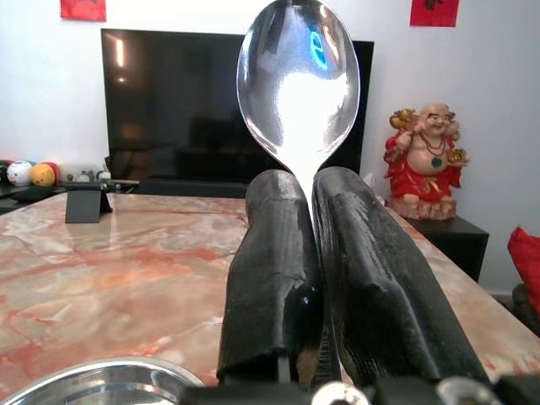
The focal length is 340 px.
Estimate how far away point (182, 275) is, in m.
0.49
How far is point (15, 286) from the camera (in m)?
0.44
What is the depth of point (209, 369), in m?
0.31
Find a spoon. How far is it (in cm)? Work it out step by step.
Position in the image: (297, 73)
Edge pixels: (240, 109), (357, 109)
Apparent size = 357 − 240 = 117 px
Real size ≈ 3.8 cm
Depth = focal length × real size / apparent size = 340 × 3.8 / 117 = 11.0 cm
